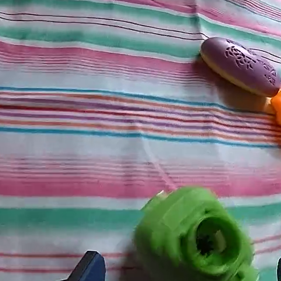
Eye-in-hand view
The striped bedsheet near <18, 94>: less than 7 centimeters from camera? No.
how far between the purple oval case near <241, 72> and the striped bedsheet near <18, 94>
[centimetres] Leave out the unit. 16
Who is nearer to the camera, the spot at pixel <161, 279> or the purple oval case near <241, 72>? spot at pixel <161, 279>
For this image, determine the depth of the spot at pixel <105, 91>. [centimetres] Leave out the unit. 18
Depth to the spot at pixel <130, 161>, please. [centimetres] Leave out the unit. 16
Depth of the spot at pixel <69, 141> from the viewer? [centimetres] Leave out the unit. 16
